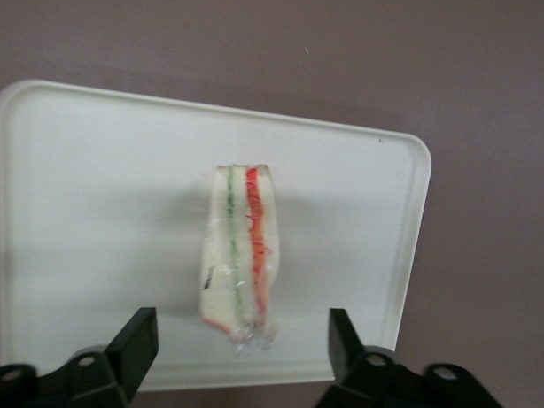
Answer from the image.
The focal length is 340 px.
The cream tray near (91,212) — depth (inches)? 11.1 inches, roughly.
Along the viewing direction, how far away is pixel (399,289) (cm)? About 36.9 centimeters.
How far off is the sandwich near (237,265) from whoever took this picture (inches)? Approximately 9.9 inches.
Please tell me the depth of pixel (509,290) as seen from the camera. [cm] About 40.8 centimeters from the camera.
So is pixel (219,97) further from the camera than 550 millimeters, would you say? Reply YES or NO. NO
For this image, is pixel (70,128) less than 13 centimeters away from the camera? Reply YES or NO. NO
